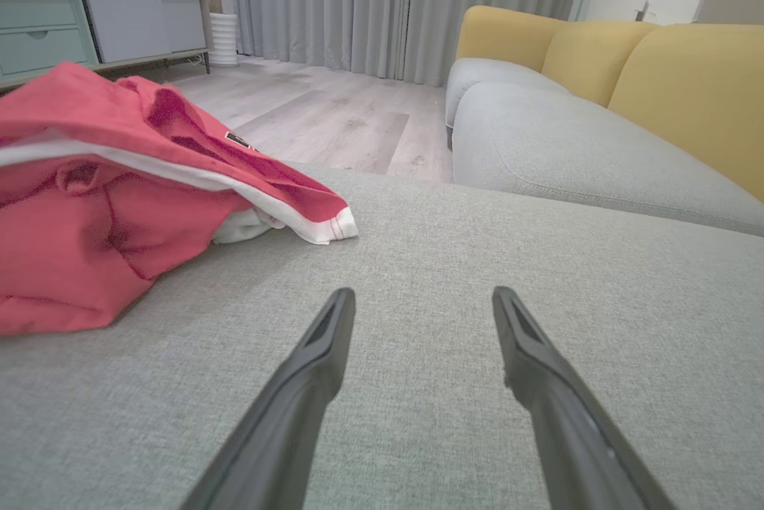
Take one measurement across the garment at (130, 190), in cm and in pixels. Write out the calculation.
True span ≈ 12.8 cm
Opposite edges: (87, 68), (160, 274)
Span in pixels = sqrt((160 - 87)^2 + (274 - 68)^2) = 219 px
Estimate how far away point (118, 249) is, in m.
0.18
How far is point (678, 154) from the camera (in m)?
0.77
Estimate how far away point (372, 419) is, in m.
0.15
